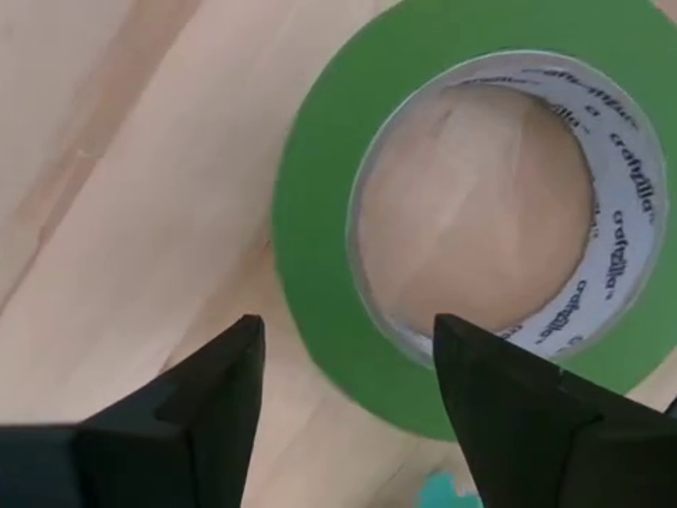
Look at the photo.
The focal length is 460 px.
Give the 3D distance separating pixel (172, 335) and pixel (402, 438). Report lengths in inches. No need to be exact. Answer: 3 inches
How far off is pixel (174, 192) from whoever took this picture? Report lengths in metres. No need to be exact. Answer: Around 0.13 metres.
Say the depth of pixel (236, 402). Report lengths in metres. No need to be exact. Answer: It's 0.08 metres away.
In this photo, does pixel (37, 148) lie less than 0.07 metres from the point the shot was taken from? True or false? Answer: false
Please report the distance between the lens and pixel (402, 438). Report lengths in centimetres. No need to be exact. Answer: It's roughly 15 centimetres from the lens.
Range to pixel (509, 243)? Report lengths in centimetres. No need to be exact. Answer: 14 centimetres or so.
